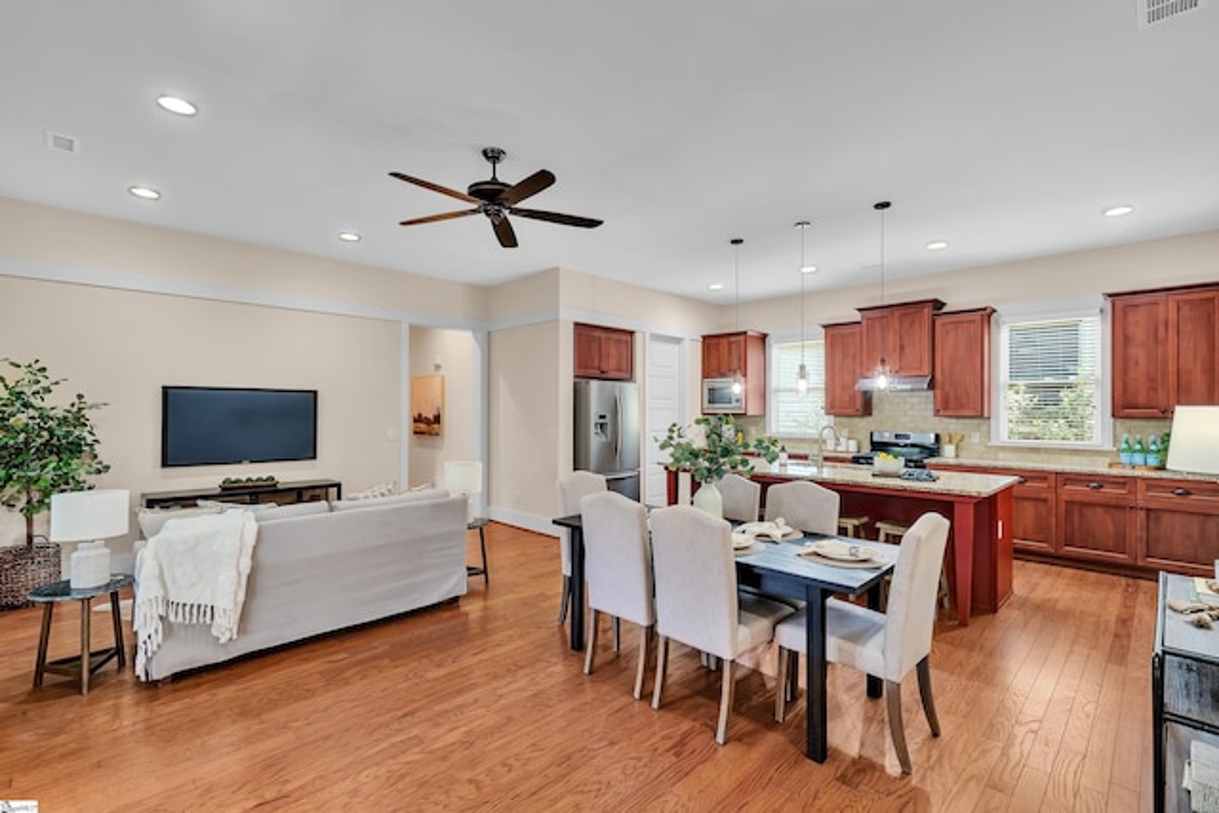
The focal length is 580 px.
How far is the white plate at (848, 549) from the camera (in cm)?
265.9
